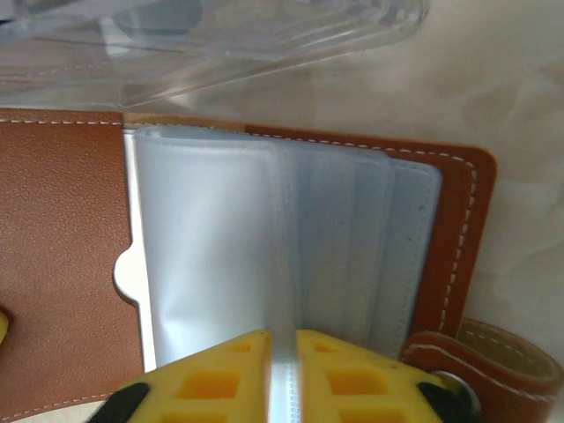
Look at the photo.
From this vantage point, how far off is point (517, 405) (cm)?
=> Close to 7 centimetres.
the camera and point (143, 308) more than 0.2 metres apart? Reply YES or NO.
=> NO
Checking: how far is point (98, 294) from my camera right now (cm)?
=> 11 centimetres from the camera.
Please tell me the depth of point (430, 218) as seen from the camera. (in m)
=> Point (430, 218) sits about 0.08 metres away.
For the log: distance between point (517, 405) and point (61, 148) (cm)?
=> I get 13 centimetres.
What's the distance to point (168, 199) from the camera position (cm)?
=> That's 10 centimetres.
